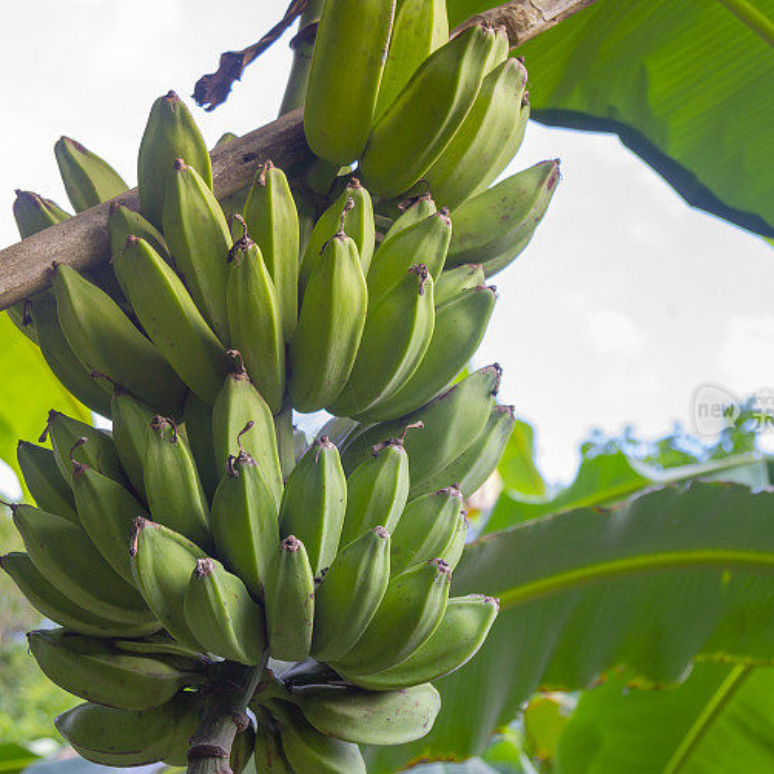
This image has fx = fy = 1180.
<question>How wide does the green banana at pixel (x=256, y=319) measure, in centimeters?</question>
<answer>3.4 centimeters.</answer>
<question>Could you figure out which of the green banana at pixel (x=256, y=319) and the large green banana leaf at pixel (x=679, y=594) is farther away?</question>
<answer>The large green banana leaf.</answer>
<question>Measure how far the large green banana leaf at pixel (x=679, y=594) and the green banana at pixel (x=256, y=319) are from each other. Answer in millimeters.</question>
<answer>758 millimeters.</answer>
